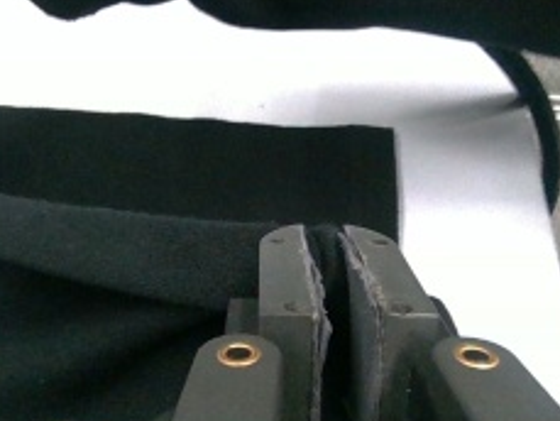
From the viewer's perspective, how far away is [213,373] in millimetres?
67

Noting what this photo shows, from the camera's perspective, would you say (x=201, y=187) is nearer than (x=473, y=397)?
No

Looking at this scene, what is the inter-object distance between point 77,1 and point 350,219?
11.9 centimetres

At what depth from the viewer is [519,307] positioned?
0.594ft

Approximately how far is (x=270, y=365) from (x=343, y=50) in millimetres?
240

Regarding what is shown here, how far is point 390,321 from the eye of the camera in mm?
81

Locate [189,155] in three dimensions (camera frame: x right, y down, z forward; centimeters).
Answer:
(-3.9, -2.4, 23.2)

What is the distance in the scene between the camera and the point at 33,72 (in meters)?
0.280

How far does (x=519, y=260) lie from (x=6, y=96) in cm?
24.9

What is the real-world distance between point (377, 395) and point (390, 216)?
0.126m

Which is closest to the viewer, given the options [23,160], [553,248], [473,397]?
[473,397]

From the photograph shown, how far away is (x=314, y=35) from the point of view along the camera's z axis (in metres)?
0.292

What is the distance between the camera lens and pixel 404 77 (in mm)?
266

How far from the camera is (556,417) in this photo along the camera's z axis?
0.059 m

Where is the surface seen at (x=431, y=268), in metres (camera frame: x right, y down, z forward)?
(0.055, 0.021, 0.193)

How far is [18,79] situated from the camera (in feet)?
0.905

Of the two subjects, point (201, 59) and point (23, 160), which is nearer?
point (23, 160)

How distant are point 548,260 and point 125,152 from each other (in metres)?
0.176

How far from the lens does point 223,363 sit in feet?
0.227

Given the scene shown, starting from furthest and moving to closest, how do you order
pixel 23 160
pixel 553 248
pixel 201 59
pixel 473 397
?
pixel 201 59 > pixel 23 160 > pixel 553 248 > pixel 473 397

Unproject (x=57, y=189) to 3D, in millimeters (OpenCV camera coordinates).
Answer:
(-93, -9, 221)

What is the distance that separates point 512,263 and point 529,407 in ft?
0.471

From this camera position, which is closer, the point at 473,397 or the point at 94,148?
the point at 473,397
